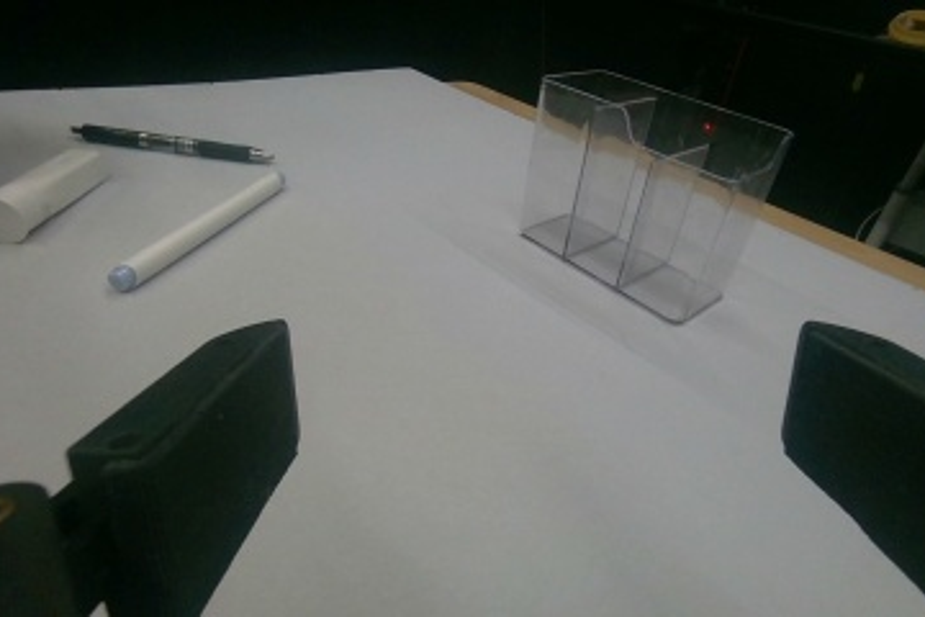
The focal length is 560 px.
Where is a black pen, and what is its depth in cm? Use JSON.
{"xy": [173, 145], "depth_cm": 41.3}
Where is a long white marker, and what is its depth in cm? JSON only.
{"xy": [199, 230], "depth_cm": 31.4}
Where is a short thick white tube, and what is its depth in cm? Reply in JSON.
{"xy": [34, 194], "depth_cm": 30.5}
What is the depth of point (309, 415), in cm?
22.4
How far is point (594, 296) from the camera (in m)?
0.32
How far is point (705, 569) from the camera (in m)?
0.19
